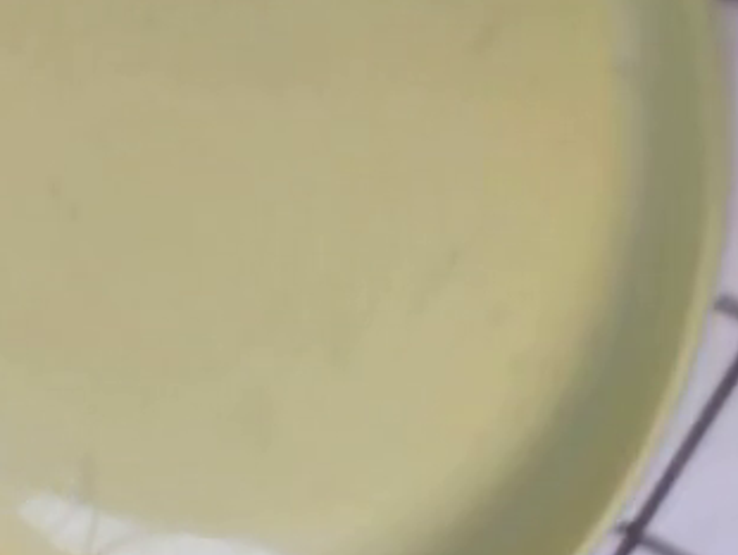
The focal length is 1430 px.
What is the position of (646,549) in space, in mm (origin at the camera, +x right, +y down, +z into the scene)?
(50, 49, 265)

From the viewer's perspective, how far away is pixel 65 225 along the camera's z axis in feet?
0.917

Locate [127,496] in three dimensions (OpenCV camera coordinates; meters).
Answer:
(-0.049, 0.045, 0.289)

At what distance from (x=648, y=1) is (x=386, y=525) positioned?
10.5 cm

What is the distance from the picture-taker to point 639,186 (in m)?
0.244

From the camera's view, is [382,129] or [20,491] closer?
[382,129]

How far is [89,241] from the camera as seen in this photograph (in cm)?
27.9

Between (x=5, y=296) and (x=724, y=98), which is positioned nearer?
(x=724, y=98)

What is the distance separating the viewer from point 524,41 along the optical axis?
245 millimetres

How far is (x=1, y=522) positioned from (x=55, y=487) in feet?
0.054

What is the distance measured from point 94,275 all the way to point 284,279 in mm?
40

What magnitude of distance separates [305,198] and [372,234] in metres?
0.014

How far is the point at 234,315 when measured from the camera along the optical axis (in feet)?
0.898

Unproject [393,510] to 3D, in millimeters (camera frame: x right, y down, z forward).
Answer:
(5, 44, 272)

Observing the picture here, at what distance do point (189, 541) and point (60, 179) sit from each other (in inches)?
3.05

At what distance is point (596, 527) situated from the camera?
0.246 m

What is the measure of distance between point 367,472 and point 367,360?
0.022 m

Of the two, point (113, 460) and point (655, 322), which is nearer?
point (655, 322)

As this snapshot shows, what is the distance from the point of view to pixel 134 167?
0.896ft

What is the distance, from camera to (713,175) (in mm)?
230

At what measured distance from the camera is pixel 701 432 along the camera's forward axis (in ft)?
0.839
